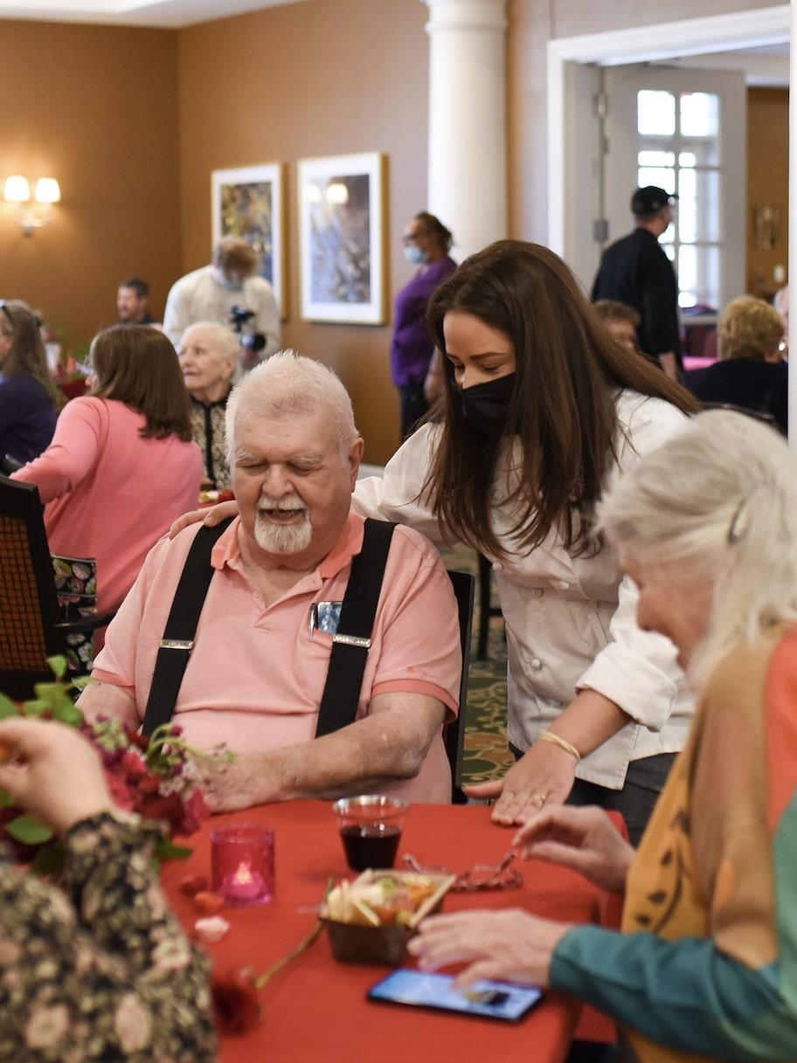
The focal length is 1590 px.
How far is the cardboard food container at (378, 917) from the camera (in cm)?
169.0
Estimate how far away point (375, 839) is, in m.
1.97
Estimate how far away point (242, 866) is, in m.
1.89
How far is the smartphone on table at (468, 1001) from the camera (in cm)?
159.5
